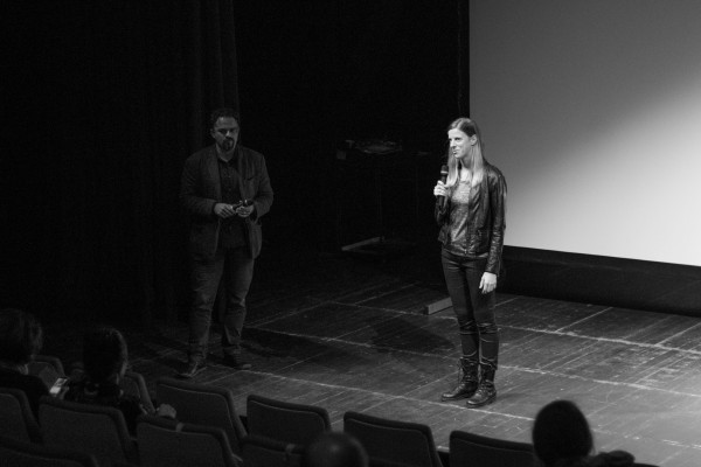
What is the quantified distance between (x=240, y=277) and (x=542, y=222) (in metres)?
2.80

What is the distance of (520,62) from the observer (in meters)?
11.7

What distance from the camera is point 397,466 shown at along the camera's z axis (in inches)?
204

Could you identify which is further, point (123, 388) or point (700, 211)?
point (700, 211)

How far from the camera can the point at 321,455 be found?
3.80 m

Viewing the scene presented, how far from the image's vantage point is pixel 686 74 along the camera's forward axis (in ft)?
34.8

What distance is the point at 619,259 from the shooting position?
445 inches

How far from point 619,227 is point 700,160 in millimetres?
824

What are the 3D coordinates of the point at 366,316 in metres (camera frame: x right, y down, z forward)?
(0.10, 0.54, 11.34)

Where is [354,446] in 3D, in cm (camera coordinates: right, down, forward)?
(1, 47, 386)

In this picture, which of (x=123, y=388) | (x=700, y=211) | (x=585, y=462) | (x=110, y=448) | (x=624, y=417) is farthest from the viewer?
(x=700, y=211)

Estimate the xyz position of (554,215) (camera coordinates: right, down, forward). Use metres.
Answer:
(1.36, -0.12, 11.64)

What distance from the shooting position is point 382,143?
1401 centimetres

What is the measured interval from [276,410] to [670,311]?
5.35 meters

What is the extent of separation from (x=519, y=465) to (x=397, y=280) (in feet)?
23.7

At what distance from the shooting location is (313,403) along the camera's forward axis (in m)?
8.96

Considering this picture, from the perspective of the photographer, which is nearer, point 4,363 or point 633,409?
point 4,363

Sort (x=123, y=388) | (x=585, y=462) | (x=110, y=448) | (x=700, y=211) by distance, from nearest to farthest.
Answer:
(x=585, y=462) < (x=110, y=448) < (x=123, y=388) < (x=700, y=211)

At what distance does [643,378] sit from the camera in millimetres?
9261

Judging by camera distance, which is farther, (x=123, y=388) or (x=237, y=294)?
(x=237, y=294)

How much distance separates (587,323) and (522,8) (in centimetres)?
219

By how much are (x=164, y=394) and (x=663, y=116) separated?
500cm

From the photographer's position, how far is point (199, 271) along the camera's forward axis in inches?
381
